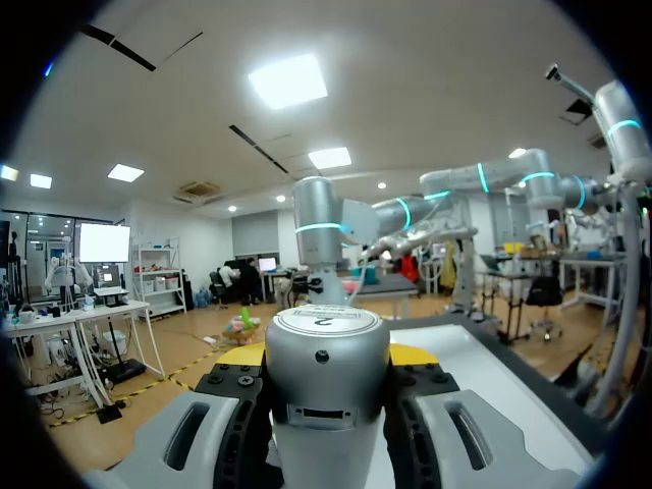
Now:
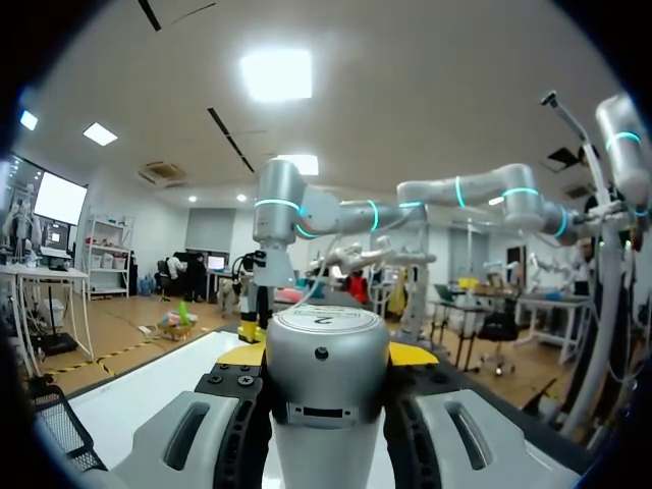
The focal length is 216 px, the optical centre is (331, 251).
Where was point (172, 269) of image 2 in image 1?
[225, 278]
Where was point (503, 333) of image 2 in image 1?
[548, 298]
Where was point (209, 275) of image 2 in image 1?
[263, 277]
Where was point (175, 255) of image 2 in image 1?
[226, 264]
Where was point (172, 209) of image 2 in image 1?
[214, 221]
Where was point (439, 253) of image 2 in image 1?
[481, 222]
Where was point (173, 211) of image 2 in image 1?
[216, 223]
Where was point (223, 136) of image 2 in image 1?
[250, 146]
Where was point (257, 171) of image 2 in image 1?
[291, 172]
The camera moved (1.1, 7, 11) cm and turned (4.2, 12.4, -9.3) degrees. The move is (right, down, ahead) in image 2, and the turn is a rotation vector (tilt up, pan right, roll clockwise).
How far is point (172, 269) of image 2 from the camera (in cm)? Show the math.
In image 1: (225, 278)
Lens distortion: too large to triangulate
Estimated depth ≈ 402.3 cm
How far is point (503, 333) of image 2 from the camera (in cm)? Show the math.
In image 1: (548, 298)
Lens distortion: too large to triangulate
Estimated depth ≈ 156.9 cm
